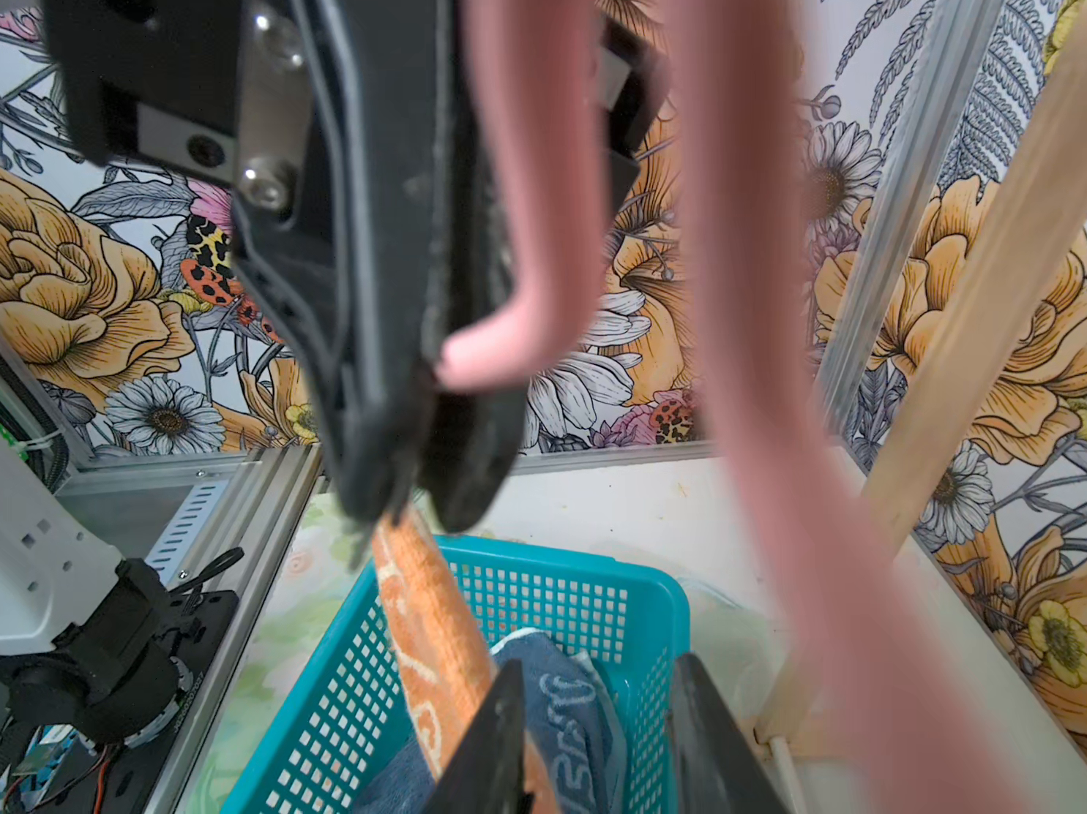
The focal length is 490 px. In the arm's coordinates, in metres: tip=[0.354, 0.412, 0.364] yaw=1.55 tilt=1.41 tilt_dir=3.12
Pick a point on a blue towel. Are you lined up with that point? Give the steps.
Blue towel: at (570, 717)
Spot straight below the gripper: below the picture
Offset right in the picture ≈ -0.018 m
Offset up in the picture ≈ 0.127 m
Picture right, in the arm's axes = (cos(yaw), sin(yaw)) = (cos(1.55), sin(1.55)) = (0.021, 1.000)
Picture up, in the arm's axes = (-sin(yaw), cos(yaw)) = (-1.000, 0.021)
Move = offset right × picture right + offset up × picture up = -0.018 × (0.021, 1.000) + 0.127 × (-1.000, 0.021) = (-0.127, -0.015) m
New position = tip + move = (0.354, 0.412) + (-0.127, -0.015) = (0.227, 0.397) m
Length of the move = √((-0.127)² + (-0.015)²) = 0.128 m
Lined up (within 0.02 m)? 0.128 ≥ 0.02, so no
